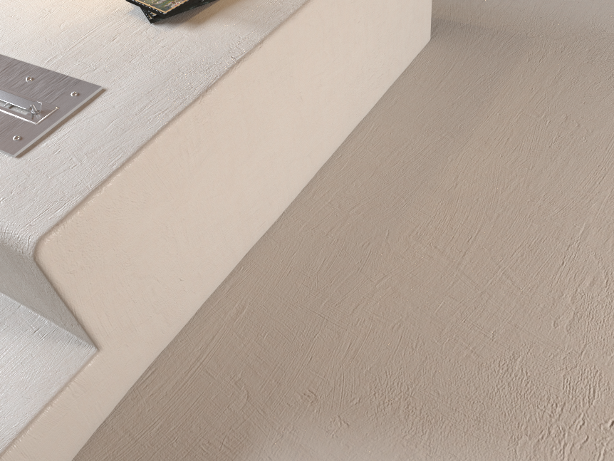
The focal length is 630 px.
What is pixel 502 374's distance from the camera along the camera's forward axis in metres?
1.59

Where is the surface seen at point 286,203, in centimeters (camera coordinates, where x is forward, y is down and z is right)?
(209, -9, -7)

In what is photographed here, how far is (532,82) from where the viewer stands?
2372 millimetres

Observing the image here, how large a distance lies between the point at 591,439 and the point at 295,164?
115 cm

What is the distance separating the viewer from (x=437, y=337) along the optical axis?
1.68m

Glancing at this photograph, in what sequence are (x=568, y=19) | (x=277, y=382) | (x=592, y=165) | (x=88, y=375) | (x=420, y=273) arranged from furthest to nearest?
(x=568, y=19)
(x=592, y=165)
(x=420, y=273)
(x=277, y=382)
(x=88, y=375)

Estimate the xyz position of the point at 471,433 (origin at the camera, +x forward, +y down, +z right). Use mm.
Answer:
(1493, 482, 390)

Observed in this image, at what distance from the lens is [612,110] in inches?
86.7

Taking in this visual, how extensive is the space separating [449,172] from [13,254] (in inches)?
53.4

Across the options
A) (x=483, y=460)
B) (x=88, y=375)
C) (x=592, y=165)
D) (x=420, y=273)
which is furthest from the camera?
(x=592, y=165)

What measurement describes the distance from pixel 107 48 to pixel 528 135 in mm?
1396

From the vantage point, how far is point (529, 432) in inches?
58.2

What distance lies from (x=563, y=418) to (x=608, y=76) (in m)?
1.41

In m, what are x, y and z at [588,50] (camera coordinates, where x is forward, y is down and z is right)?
(2.46, -0.69, 1.09)

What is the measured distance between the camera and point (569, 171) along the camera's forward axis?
203 centimetres

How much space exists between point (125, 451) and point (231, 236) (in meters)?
0.66

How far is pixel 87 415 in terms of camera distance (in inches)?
62.6

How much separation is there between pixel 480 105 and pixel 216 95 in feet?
3.69

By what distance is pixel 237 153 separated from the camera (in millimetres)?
1774

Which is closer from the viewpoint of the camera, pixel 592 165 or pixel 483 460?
pixel 483 460

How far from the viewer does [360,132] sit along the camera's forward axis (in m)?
2.31

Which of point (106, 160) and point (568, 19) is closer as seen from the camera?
point (106, 160)
